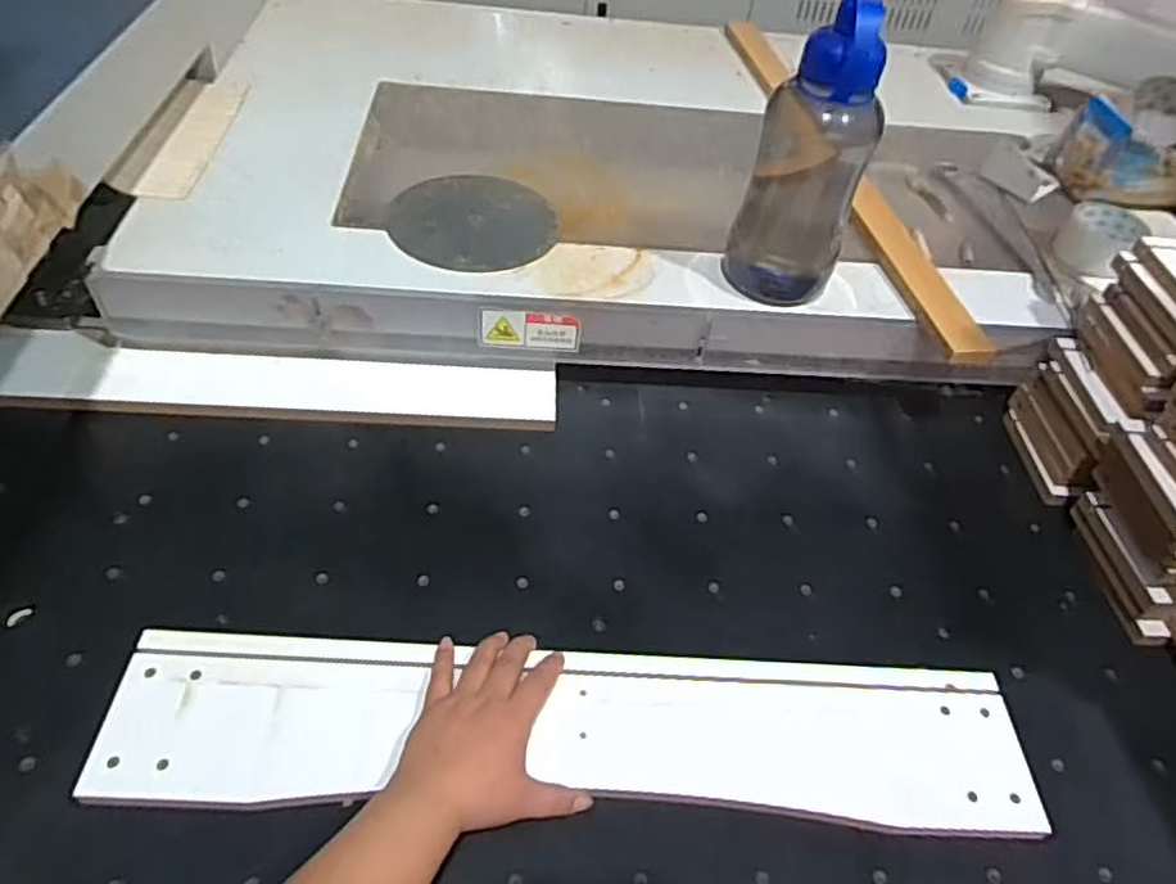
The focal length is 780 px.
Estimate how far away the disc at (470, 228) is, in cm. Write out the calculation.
Edge pixels: (384, 223), (558, 223)
Actual size ~ 18.6 cm
Apparent size = 558 - 384 = 174 px
Distance from the camera = focal length * actual size / apparent size = 780 * 18.6 / 174 = 83.4 cm
